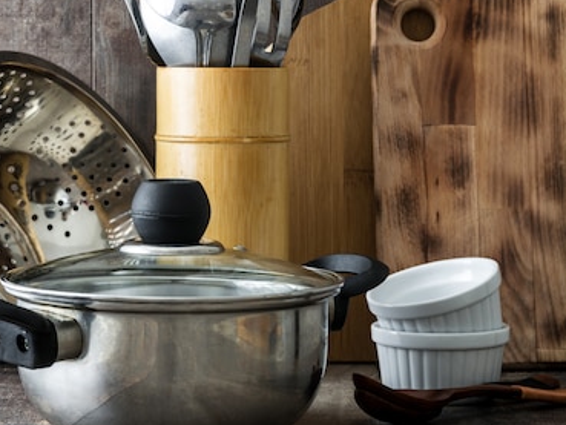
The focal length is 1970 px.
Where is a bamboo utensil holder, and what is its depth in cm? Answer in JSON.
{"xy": [229, 149], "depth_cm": 137.5}
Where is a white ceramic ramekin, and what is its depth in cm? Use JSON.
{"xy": [439, 358], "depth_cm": 128.9}
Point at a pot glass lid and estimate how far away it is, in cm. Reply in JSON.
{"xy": [172, 281], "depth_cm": 113.9}
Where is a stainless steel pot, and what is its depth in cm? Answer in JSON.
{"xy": [169, 341], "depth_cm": 112.5}
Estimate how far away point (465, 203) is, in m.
1.453
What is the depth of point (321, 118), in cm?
150.5
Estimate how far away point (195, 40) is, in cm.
139.5
